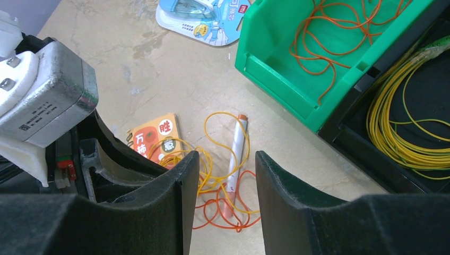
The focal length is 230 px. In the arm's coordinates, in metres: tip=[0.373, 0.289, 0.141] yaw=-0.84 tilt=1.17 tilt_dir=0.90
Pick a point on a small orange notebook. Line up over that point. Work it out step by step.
Small orange notebook: pixel (159, 129)
Where the gripper would land: (267, 169)
Gap right in the image ≈ -0.145 m
Gap up in the image ≈ 0.056 m
Image right, in the arm's axes = (cos(yaw), sin(yaw)) = (cos(-0.84), sin(-0.84)) = (0.667, -0.745)
Image up, in the arm's axes = (-sin(yaw), cos(yaw)) = (0.745, 0.667)
Move = gap right × image right + gap up × image up = -0.145 × (0.667, -0.745) + 0.056 × (0.745, 0.667) = (-0.055, 0.145) m
Target = tip + move = (0.373, 0.289) + (-0.055, 0.145) = (0.318, 0.434) m
Length of the move = √((-0.055)² + 0.145²) = 0.155 m
Already lined up (within 0.02 m)? 0.155 ≥ 0.02, so no
